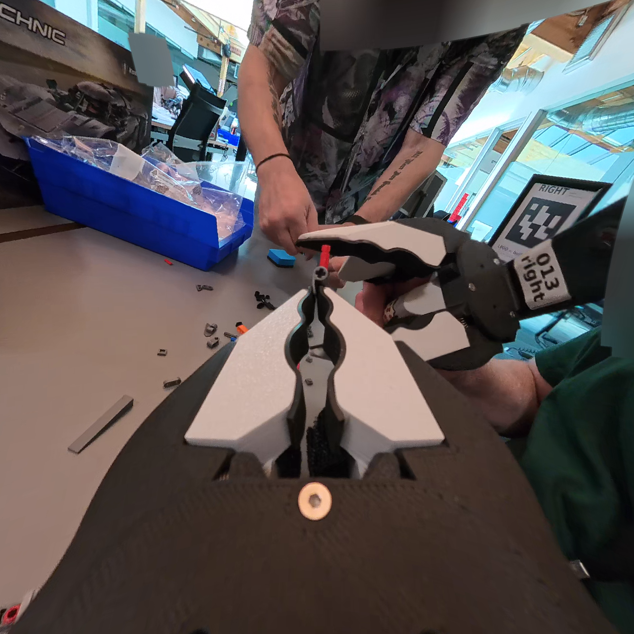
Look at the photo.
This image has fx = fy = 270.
[request] What's the distance from my viewpoint to the black office chair seen at column 192, row 123, in m? Reply in plain English.
[reply] I'd say 1.980 m.
[request] What's the depth to point column 2, row 206, in m? Reply in plain English.
[reply] It's roughly 0.387 m from the lens.
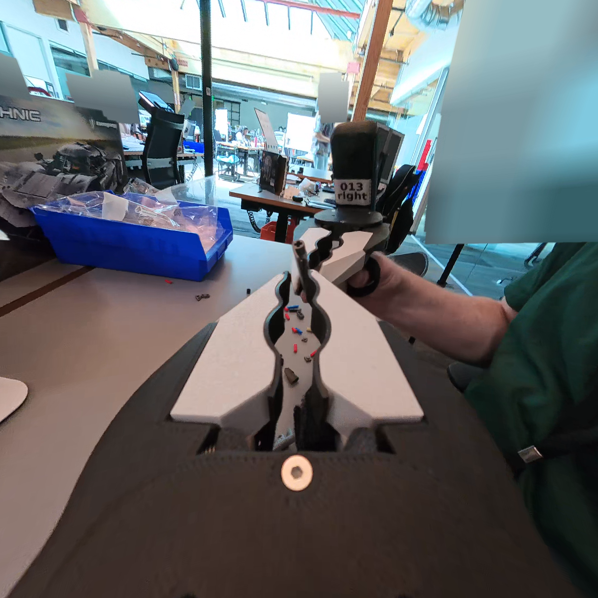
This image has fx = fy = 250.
[request] What's the distance from my viewpoint to the blue bin seen at column 129, row 239, in m? Reply in plain English.
[reply] I'd say 0.443 m.
[request] What's the depth to the beam seen at column 301, row 268, in m? Reply in plain English.
[reply] It's roughly 0.141 m from the lens.
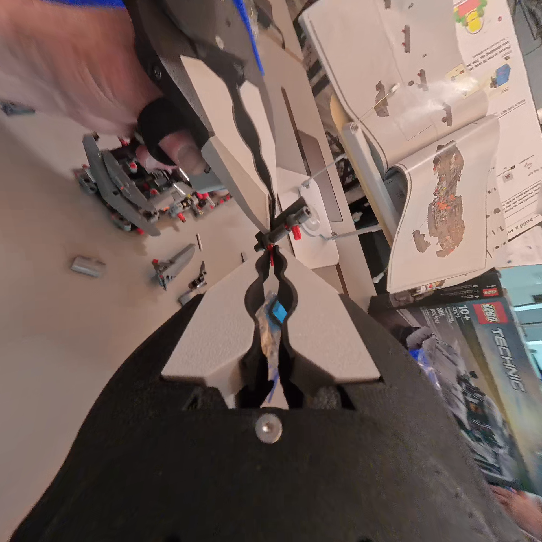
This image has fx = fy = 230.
[request] What's the distance from my viewpoint to the red pin seen at column 296, row 231, in m? Reply in plain English.
[reply] I'd say 0.138 m.
[request] What's the depth to point column 417, row 183, in m? Reply in plain English.
[reply] It's roughly 0.319 m from the lens.
